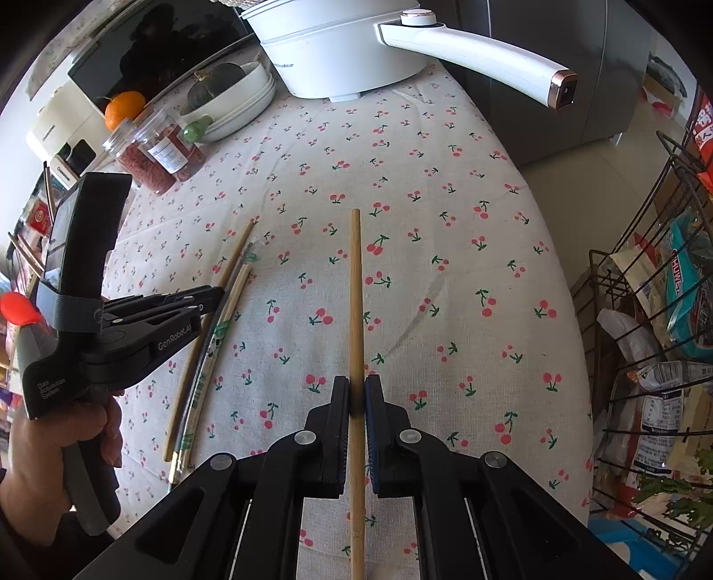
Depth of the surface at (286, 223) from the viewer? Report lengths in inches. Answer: 8.9 in.
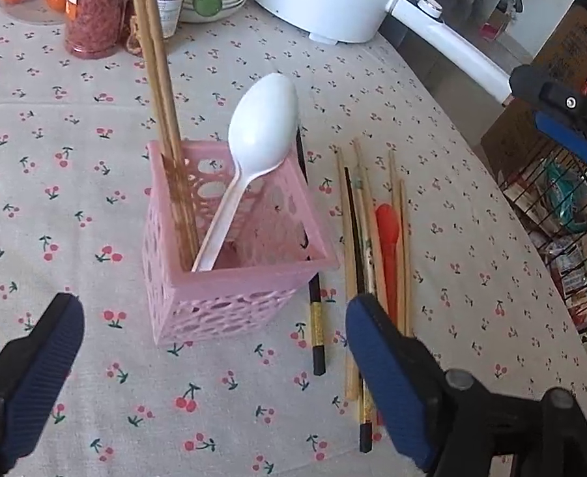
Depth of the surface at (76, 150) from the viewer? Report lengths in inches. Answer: 10.4 in.
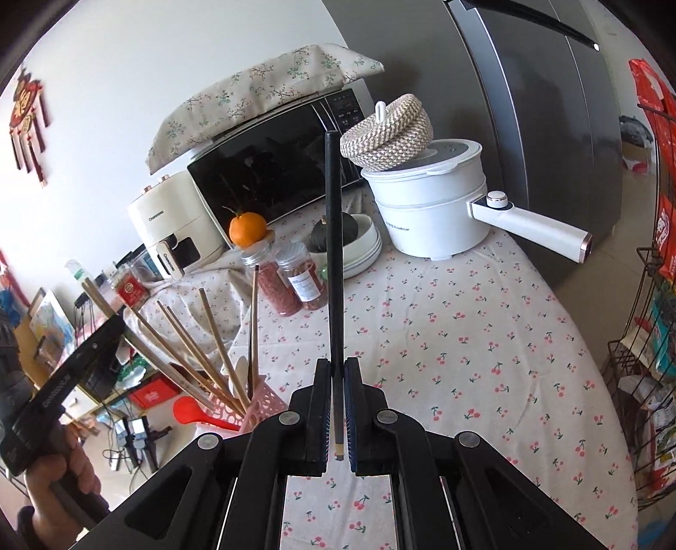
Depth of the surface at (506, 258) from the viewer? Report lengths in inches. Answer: 15.5 in.
